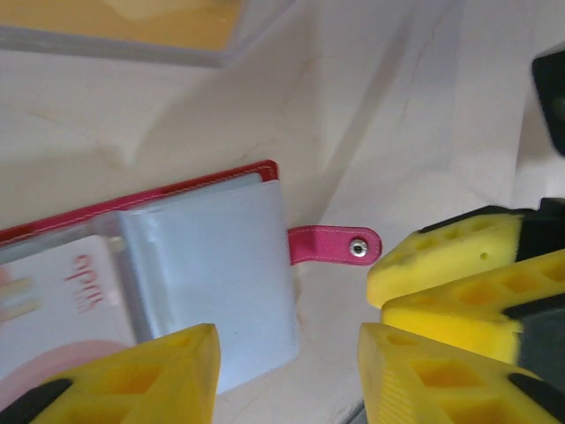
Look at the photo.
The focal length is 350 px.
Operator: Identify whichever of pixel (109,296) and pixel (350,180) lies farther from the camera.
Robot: pixel (350,180)
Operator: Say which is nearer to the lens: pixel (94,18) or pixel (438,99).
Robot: pixel (94,18)
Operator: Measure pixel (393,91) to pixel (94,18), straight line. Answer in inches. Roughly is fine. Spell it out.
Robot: seven inches
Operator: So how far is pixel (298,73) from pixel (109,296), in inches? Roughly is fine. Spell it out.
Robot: five inches
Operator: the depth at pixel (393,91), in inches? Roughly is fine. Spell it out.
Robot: nine inches
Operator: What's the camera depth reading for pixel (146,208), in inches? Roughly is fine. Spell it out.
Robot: five inches
